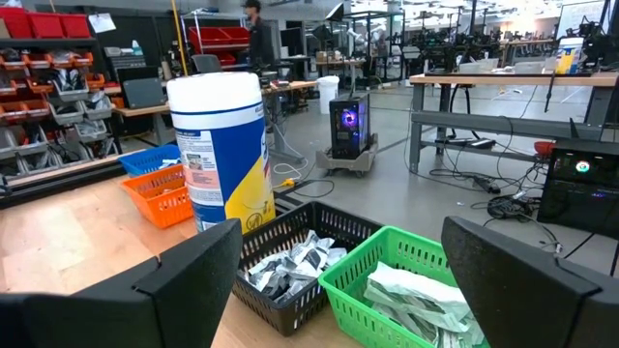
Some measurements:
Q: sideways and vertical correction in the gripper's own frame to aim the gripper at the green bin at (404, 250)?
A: 0.084m right; 0.128m down
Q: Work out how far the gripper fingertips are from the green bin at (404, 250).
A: 0.232m
